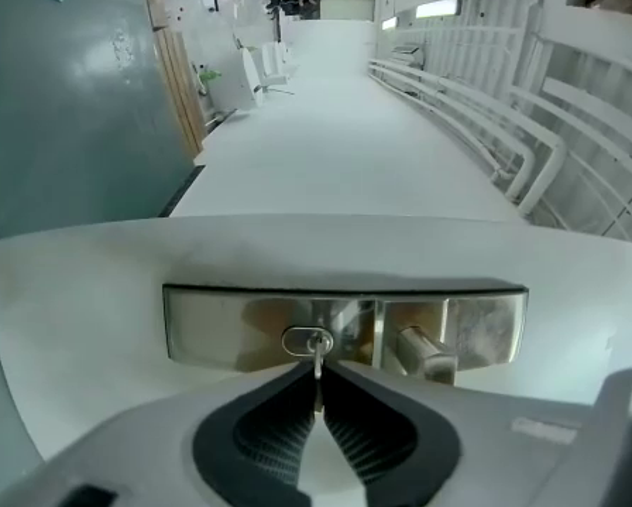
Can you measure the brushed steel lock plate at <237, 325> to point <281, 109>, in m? 2.83 m
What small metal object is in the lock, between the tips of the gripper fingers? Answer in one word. key
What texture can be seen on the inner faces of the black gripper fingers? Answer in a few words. rows of ridges
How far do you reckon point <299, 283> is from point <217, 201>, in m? 1.24 m
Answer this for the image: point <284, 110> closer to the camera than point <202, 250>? no
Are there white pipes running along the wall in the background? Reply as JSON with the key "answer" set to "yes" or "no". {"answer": "yes"}
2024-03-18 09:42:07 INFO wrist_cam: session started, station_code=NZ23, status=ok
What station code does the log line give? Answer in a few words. NZ23
